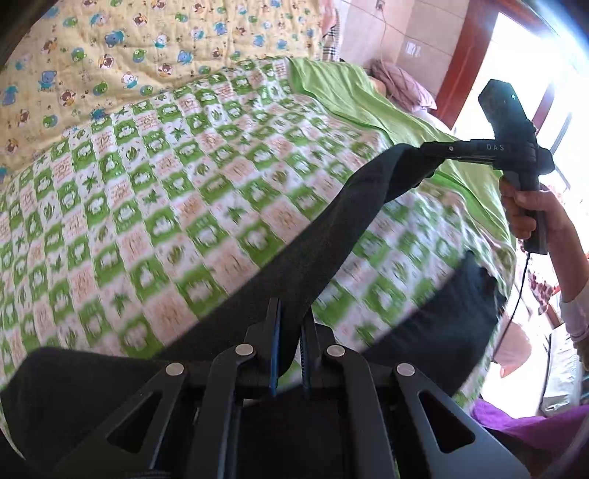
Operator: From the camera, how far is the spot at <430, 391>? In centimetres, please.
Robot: 5.1 centimetres from the camera.
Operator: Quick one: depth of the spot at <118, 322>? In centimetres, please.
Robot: It's 16.4 centimetres away.
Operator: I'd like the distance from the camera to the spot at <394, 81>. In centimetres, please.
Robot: Looks like 101.8 centimetres.
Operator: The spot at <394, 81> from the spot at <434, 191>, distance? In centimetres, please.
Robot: 122.9 centimetres
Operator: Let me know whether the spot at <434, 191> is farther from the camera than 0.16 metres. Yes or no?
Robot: Yes
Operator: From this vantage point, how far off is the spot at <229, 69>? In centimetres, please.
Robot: Its depth is about 34.5 centimetres.
